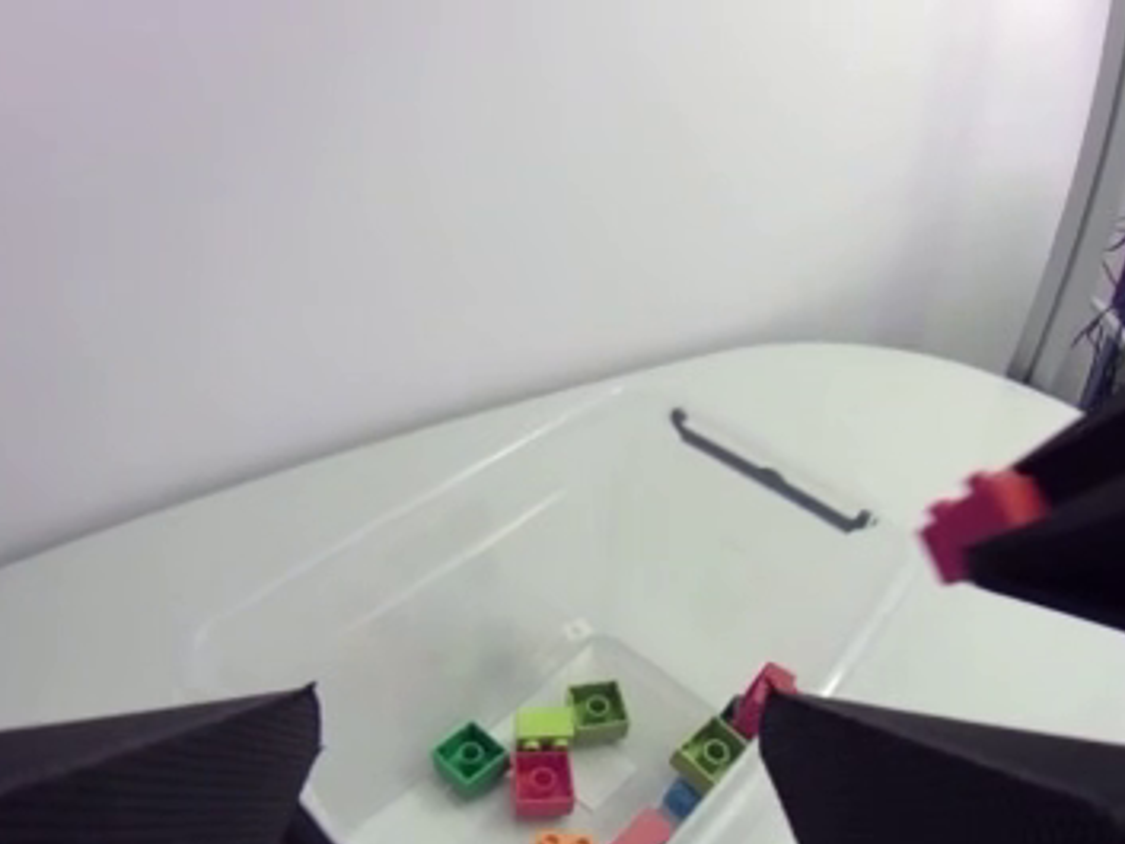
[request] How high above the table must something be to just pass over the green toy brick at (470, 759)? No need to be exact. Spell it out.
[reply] two centimetres
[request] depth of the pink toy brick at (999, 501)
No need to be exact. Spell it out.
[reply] seventeen centimetres
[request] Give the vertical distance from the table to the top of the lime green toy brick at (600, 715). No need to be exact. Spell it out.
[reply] two centimetres
